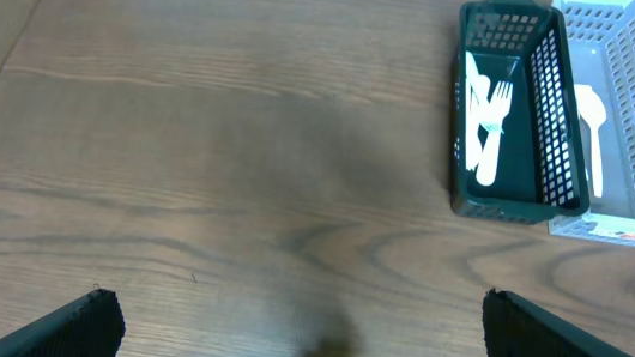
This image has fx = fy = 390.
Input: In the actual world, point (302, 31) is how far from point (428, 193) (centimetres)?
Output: About 32.0 centimeters.
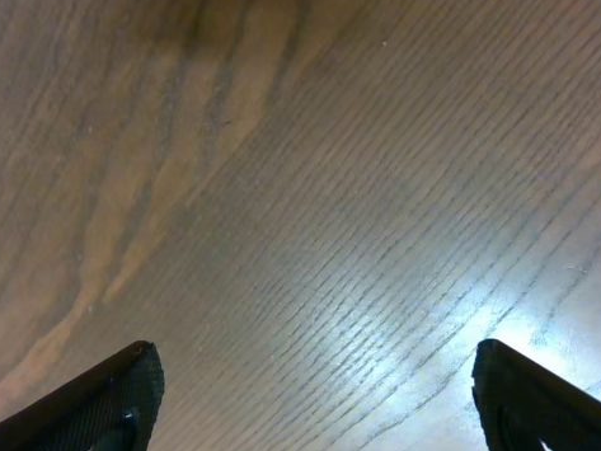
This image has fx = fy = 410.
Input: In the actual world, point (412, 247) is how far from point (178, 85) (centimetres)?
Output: About 13.5 centimeters.
